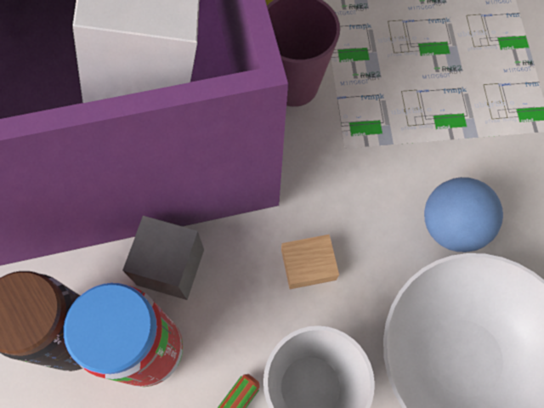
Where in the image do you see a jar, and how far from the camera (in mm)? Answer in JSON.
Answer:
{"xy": [122, 336], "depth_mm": 388}

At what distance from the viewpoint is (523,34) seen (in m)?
0.634

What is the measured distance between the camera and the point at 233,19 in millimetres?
471

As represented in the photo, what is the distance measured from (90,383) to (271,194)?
225mm

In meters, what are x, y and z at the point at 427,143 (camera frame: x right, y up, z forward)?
(0.154, 0.060, 0.590)

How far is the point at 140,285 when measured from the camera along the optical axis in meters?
0.529

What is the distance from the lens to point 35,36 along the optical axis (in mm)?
623

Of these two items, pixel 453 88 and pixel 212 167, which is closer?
pixel 212 167

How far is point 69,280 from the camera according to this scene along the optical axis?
539mm

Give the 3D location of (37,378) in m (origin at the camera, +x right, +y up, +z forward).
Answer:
(-0.200, -0.149, 0.510)

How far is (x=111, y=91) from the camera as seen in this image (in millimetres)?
414

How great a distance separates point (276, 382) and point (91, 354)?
15.9cm

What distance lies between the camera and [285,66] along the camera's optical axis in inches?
20.45

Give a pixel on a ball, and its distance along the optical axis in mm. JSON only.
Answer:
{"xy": [463, 214], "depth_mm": 498}

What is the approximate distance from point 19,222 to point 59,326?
0.102m

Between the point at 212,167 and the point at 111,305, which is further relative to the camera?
the point at 212,167

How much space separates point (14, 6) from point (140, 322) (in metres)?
0.421

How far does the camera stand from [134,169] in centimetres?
42.0

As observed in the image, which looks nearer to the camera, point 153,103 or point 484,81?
point 153,103
